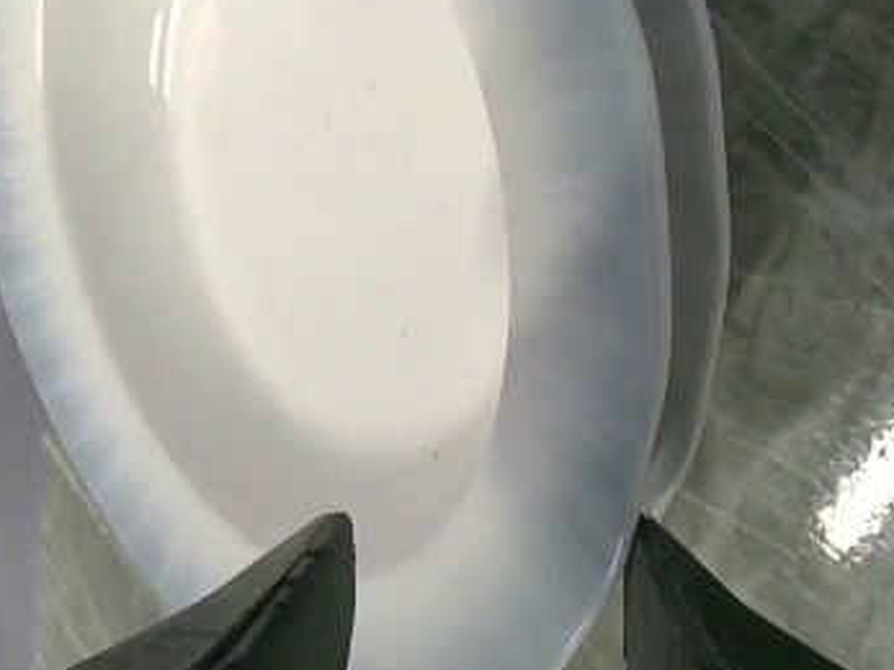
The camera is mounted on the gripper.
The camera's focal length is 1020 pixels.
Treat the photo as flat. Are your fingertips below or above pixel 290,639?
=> Above
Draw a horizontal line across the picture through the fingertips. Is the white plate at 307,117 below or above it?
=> Above
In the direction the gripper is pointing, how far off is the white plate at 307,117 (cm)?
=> Roughly 10.6 cm
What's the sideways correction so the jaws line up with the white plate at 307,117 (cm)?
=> 4.1 cm left
